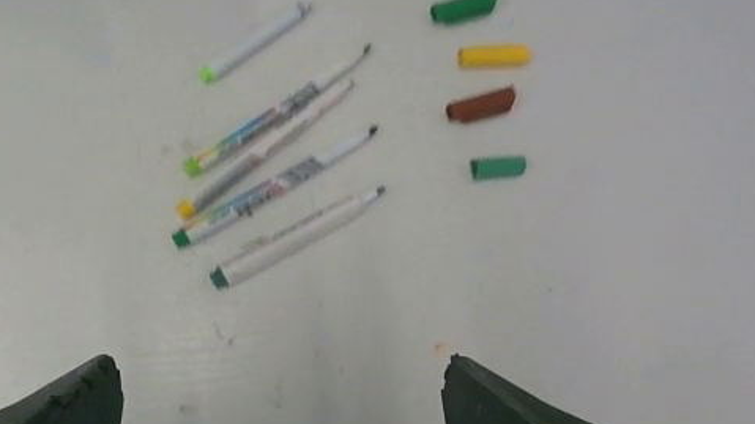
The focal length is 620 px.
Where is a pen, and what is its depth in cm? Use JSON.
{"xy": [200, 227], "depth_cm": 33.4}
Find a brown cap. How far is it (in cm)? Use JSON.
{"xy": [492, 104], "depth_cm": 36.2}
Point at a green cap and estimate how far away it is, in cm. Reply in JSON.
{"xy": [461, 10], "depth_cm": 37.1}
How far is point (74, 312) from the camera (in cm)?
32.8
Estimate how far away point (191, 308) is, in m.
0.334
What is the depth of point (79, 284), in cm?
33.1
